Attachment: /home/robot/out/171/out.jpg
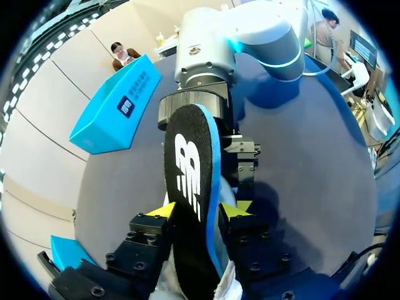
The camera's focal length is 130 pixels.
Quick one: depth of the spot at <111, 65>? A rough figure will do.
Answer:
Roughly 1422 mm
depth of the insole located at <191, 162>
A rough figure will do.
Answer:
Roughly 91 mm
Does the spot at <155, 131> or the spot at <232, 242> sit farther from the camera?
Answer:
The spot at <155, 131>
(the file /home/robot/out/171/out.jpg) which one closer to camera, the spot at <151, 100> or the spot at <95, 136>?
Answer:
The spot at <95, 136>
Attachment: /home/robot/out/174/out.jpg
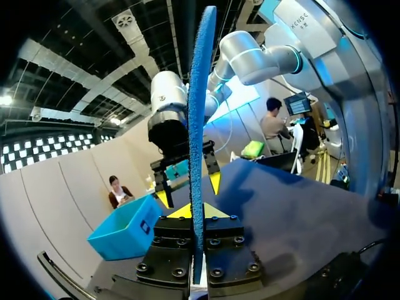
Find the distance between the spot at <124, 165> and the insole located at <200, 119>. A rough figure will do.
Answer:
Roughly 2752 mm
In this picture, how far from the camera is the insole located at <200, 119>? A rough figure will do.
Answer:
Roughly 62 mm
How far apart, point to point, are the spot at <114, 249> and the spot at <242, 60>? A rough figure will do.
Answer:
Roughly 806 mm
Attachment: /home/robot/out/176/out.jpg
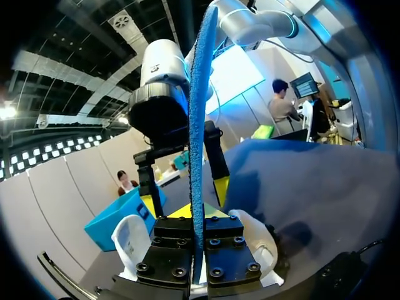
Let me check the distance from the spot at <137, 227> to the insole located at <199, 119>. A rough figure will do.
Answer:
Roughly 151 mm
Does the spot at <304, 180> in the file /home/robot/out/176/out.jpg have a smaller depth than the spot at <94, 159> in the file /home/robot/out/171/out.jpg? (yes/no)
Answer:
Yes
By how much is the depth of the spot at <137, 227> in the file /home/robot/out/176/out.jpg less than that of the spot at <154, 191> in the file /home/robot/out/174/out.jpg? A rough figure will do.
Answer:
1639 mm
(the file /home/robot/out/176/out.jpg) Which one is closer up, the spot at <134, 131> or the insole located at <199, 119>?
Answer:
The insole located at <199, 119>
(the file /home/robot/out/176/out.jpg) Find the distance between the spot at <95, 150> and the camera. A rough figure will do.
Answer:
Roughly 1906 mm
